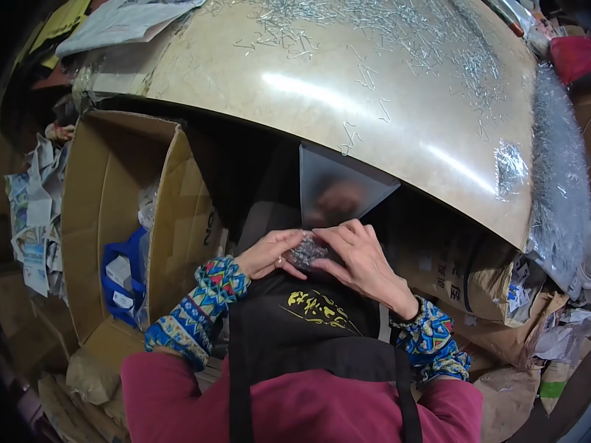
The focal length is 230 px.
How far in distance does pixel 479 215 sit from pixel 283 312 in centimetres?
37.4

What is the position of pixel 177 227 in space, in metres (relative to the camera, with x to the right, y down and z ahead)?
(-0.233, 0.010, 0.405)

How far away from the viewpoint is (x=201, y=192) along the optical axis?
0.479 metres

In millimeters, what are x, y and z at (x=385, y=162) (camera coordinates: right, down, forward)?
(119, -80, 279)

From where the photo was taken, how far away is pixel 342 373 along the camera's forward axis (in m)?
0.223

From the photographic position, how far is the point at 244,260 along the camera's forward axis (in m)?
0.368

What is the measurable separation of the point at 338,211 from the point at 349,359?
24.3 centimetres

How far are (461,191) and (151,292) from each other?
553 millimetres

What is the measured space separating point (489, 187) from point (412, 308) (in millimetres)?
252

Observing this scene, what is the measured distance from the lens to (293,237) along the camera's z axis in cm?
36.8

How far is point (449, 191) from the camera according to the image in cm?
28.4

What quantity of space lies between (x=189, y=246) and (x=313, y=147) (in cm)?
36.7

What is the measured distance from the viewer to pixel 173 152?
312 millimetres

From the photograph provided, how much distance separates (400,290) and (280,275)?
0.245 meters

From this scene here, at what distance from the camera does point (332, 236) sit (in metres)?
0.317

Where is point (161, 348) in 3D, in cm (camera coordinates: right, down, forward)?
(-21.1, 19.1, 26.5)

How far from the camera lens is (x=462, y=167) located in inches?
11.01

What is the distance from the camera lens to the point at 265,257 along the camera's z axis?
362 millimetres
